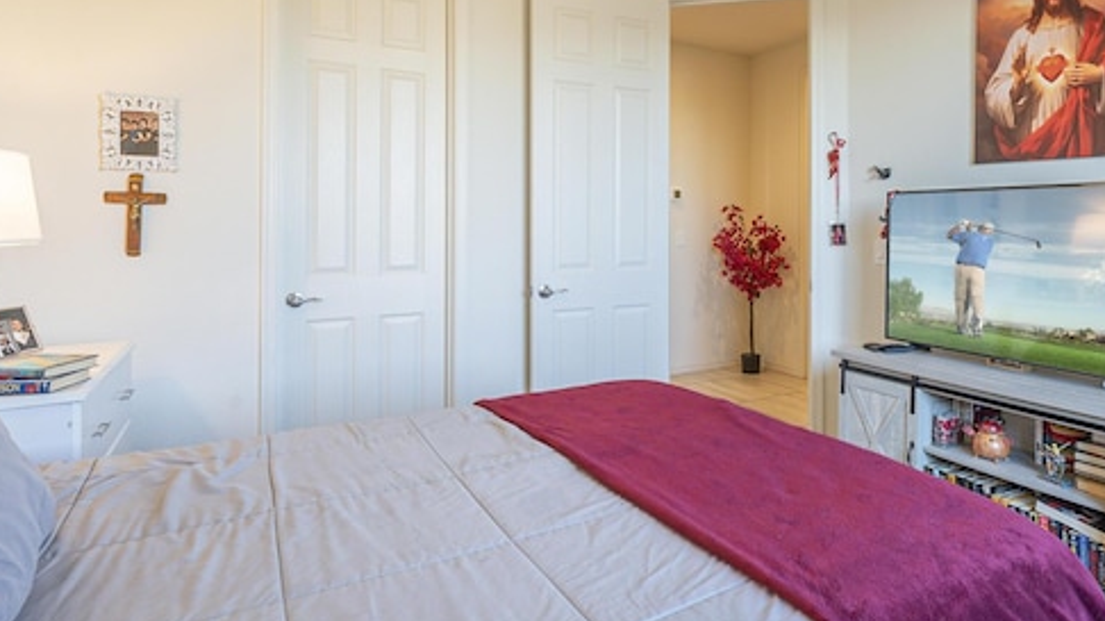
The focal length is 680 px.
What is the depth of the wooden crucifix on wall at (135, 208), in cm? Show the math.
Endpoints: (111, 190), (138, 257)
True size ≈ 26.4 cm
Size in the image = √((138 - 111)² + (257 - 190)²) = 72 px
Distance = focal length × true size / size in the image = 680 × 26.4 / 72 = 249.3 cm
